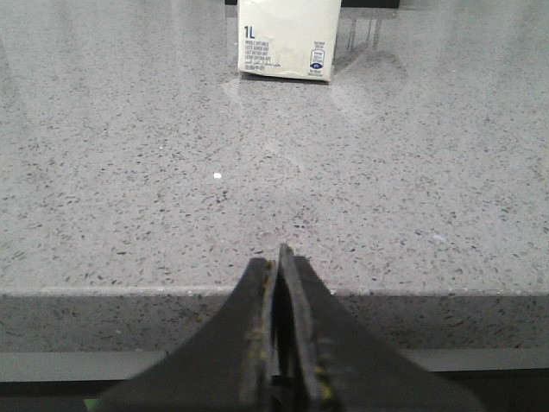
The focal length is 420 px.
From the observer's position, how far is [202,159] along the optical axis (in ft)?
0.788

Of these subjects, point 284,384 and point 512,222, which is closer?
point 284,384

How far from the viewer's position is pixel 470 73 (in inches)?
14.27

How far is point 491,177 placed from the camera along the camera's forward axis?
0.235 m

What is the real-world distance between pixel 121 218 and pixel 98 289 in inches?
1.67

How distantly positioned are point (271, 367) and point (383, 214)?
141mm

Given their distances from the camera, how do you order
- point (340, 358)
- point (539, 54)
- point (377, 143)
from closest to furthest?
point (340, 358), point (377, 143), point (539, 54)

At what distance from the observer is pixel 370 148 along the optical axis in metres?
0.256

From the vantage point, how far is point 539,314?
6.92 inches

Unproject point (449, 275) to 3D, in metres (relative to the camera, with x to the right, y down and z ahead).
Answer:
(0.072, 0.028, 0.176)

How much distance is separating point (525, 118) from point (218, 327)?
29.6cm

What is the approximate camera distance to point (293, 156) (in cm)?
24.6

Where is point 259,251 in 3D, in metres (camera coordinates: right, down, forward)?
(-0.007, 0.020, 0.184)

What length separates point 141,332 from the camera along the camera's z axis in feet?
0.569

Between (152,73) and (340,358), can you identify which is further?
(152,73)

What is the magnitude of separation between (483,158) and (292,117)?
0.398 ft

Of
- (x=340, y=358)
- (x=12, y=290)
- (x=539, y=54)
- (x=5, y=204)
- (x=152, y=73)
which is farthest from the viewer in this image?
(x=539, y=54)

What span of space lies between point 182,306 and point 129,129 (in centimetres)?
14.2

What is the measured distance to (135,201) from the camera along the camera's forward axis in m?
0.208

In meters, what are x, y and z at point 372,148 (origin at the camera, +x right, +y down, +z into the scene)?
(0.060, -0.035, 0.256)

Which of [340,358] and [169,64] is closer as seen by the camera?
[340,358]

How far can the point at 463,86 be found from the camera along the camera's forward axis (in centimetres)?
33.9

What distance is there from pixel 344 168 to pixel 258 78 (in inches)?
5.62
